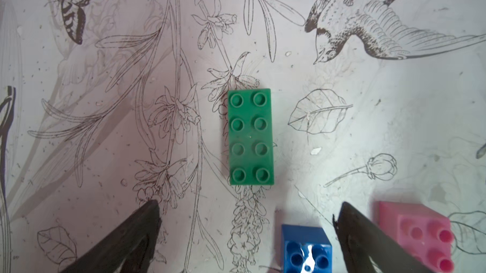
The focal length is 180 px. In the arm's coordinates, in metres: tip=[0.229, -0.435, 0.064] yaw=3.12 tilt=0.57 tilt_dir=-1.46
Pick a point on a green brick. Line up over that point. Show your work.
Green brick: at (251, 136)
Going straight down, the gripper lands at: (255, 182)
Gap right in the picture: about -0.001 m
Gap up in the picture: about 0.036 m
Picture right, in the arm's axes = (cos(yaw), sin(yaw)) = (cos(3.12), sin(3.12)) = (-1.000, 0.022)
Picture up, in the arm's axes = (-sin(yaw), cos(yaw)) = (-0.022, -1.000)
Move = gap right * picture right + gap up * picture up = -0.001 * (-1.000, 0.022) + 0.036 * (-0.022, -1.000) = (0.000, -0.036) m
Goal = tip + move = (0.229, -0.435) + (0.000, -0.036) = (0.229, -0.471) m
Length of the move = sqrt(0.000^2 + (-0.036)^2) = 0.036 m
Lined up before the move (within 0.02 m)? 0.036 >= 0.02, so no
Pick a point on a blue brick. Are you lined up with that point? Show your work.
Blue brick: at (306, 247)
Going straight down, the gripper lands at: (255, 182)
Gap right in the picture: about 0.036 m
Gap up in the picture: about -0.033 m
Picture right, in the arm's axes = (cos(yaw), sin(yaw)) = (cos(3.12), sin(3.12)) = (-1.000, 0.022)
Picture up, in the arm's axes = (-sin(yaw), cos(yaw)) = (-0.022, -1.000)
Move = gap right * picture right + gap up * picture up = 0.036 * (-1.000, 0.022) + (-0.033) * (-0.022, -1.000) = (-0.035, 0.034) m
Goal = tip + move = (0.229, -0.435) + (-0.035, 0.034) = (0.194, -0.401) m
Length of the move = sqrt((-0.035)^2 + 0.034^2) = 0.049 m
Lined up (within 0.02 m)? 0.049 >= 0.02, so no
